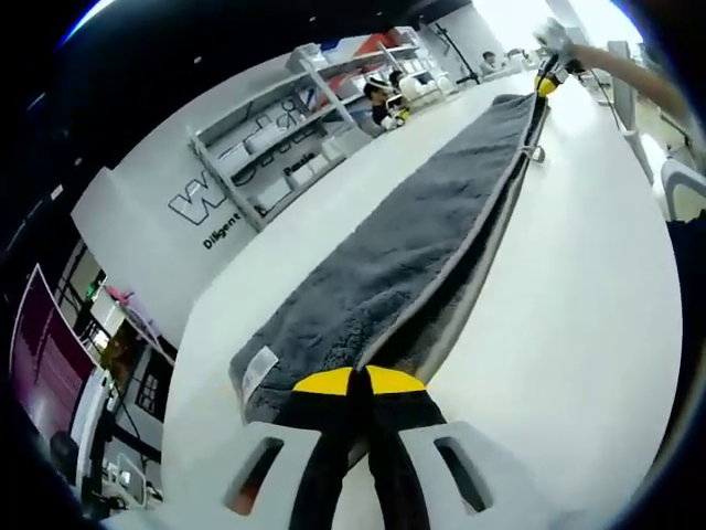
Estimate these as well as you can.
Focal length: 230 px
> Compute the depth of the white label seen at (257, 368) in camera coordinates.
Roughly 16.2 centimetres.
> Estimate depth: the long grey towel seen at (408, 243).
Roughly 19.5 centimetres.
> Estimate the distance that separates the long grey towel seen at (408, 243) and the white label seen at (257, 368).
Roughly 16.2 centimetres.
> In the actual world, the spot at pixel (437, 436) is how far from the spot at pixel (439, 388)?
Roughly 4.3 centimetres.
